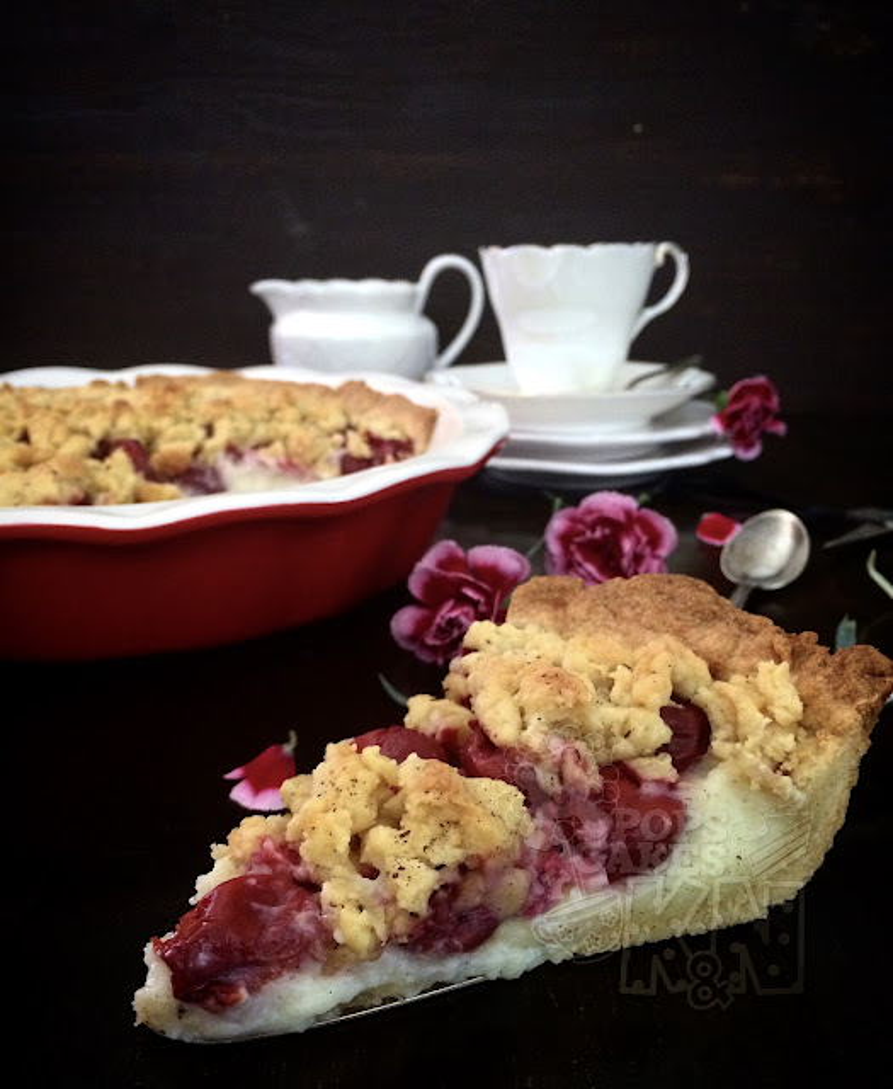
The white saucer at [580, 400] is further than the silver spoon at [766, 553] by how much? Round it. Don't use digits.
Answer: eleven centimetres
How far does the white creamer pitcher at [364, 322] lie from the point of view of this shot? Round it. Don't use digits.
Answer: eighty-eight centimetres
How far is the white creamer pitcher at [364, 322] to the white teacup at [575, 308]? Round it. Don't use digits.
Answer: fourteen centimetres
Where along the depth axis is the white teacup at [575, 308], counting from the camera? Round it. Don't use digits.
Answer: seventy-nine centimetres
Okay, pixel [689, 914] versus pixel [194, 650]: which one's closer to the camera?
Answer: pixel [689, 914]
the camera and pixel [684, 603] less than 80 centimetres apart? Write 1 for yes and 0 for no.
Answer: 1
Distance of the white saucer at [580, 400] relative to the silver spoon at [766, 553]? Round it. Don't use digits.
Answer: fourteen centimetres
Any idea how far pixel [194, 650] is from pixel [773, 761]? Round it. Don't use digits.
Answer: twenty-two centimetres
